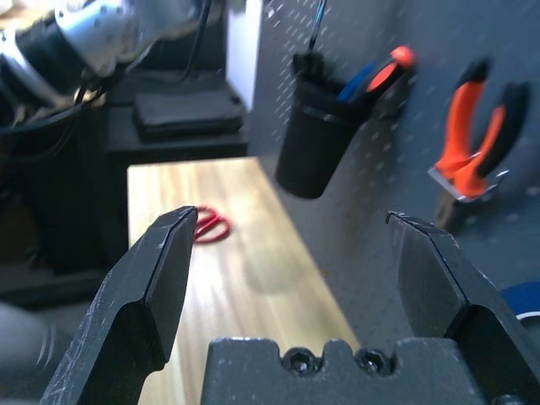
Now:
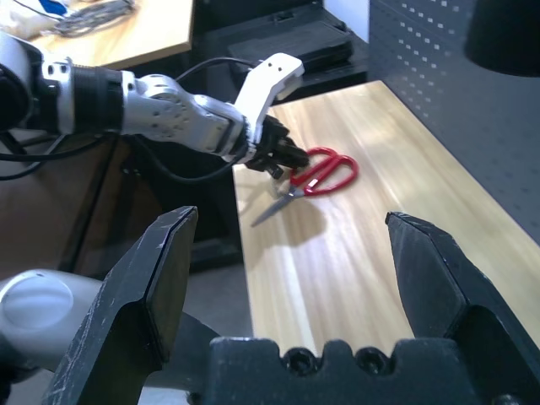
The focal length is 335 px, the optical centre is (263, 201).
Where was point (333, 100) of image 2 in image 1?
[218, 168]
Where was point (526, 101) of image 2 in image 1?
[326, 201]
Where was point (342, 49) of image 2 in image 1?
[233, 121]
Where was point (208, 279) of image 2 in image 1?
[81, 313]
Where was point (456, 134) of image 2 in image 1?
[295, 211]
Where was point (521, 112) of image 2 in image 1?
[324, 207]
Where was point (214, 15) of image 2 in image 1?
hidden
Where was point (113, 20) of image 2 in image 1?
hidden
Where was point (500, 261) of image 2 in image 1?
[308, 298]
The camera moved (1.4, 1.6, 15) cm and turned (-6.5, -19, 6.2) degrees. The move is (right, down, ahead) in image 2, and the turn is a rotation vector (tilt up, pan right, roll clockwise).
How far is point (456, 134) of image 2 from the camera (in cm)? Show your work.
Same point in image 1: (295, 211)
Lens distortion: small
Without the rotation = (295, 211) rotated by (6.5, 19, -6.2) degrees = (414, 161)
Parallax in x = 414 - 456 = -42 px
Pixels from centre = 414 - 263 = 151 px
Depth = (focal length * move right - pixels from centre * move ahead) / parallax = (335 * 1.4 - 151 * 15) / (-42) = (469 - 2265) / (-42) = -1796 / (-42) = 42.8 cm
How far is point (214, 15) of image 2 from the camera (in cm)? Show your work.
Same point in image 1: hidden, so can't triangulate
Estimated depth ~ 142.4 cm
